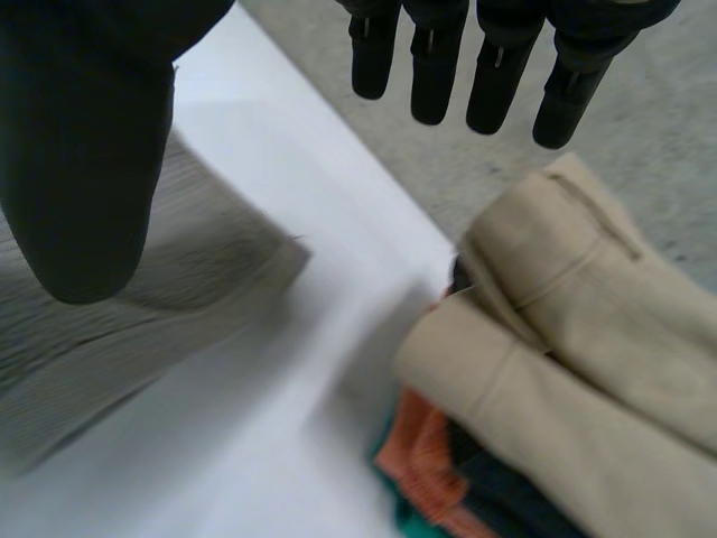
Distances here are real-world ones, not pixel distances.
The distance of pixel [643, 226] from pixel [262, 414] is about 21 inches.
Pixel [389, 391] lies at a distance from pixel [198, 484] of about 6 inches.
The depth at pixel [198, 484] is 7 inches.
The distance between the lens and pixel [389, 391] is 12 inches.
